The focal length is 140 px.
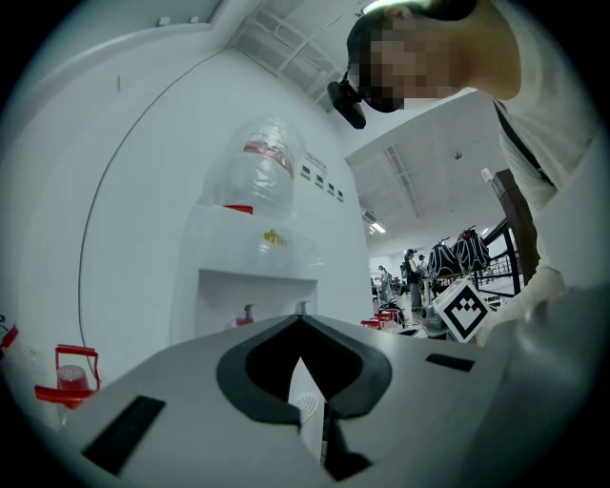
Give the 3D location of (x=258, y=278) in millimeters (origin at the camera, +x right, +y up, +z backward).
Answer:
(-81, -62, -243)

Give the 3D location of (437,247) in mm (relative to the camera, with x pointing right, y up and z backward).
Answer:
(1741, -45, -1493)

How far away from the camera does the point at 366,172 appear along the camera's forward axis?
11.167 ft

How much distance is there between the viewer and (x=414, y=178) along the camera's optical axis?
3.468m

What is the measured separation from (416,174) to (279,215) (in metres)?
4.840

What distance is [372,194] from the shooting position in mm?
4251

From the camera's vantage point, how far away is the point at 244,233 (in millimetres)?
229

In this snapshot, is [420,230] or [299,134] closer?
[299,134]

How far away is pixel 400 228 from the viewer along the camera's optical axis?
583.3 centimetres

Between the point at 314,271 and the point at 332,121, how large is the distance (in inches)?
102.73

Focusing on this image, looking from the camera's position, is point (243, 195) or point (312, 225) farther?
point (312, 225)

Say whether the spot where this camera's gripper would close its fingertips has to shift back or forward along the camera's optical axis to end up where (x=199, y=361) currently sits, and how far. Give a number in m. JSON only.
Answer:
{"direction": "back", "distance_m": 0.064}

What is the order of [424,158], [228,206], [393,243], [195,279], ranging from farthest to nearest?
[393,243]
[424,158]
[228,206]
[195,279]

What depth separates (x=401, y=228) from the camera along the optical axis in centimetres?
579.8

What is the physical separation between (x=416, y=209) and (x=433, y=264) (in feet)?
15.312

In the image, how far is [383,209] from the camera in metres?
4.972

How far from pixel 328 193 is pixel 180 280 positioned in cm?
108.7

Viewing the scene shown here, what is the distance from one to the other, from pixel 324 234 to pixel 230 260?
748 millimetres

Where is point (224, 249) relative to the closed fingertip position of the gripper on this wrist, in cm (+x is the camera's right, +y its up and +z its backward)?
(-12.9, 4.5, -8.9)

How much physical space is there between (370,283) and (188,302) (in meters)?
1.367

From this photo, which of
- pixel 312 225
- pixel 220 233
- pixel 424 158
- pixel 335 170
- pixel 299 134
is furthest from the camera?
pixel 424 158

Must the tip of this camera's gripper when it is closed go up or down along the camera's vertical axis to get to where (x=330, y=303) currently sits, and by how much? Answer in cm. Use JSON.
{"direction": "down", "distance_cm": 29.1}

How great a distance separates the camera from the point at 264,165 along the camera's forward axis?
1.153 ft

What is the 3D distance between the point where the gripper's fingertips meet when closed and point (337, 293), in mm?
815

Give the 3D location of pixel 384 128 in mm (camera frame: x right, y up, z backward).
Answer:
(903, 1314, -1235)

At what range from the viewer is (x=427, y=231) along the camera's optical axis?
16.480ft

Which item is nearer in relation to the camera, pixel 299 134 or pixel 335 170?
pixel 299 134
